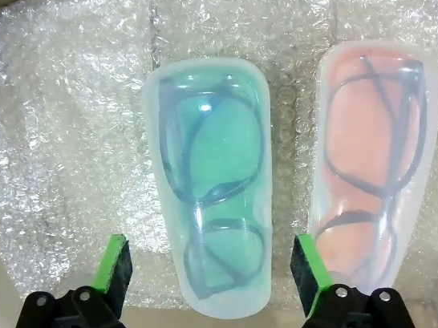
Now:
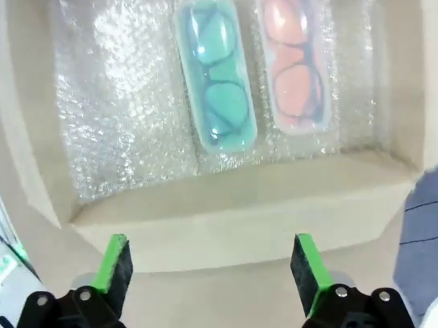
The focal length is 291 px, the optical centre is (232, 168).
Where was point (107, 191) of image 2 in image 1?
hidden
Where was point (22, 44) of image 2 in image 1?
out of view
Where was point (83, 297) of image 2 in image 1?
on the gripper
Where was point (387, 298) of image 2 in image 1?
on the gripper
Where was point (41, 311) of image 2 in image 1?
on the gripper
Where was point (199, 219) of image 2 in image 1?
out of view
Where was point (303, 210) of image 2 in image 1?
out of view
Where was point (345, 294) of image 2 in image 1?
on the gripper
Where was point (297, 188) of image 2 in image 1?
out of view
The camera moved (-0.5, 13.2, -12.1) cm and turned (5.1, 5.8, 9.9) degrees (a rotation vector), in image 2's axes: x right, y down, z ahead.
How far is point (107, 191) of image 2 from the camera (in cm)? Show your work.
Same point in image 1: hidden, so can't triangulate
Depth by eye: about 29.7 cm
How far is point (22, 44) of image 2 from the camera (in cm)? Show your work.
Same point in image 1: out of view, so can't triangulate
Depth by eye: about 19.5 cm
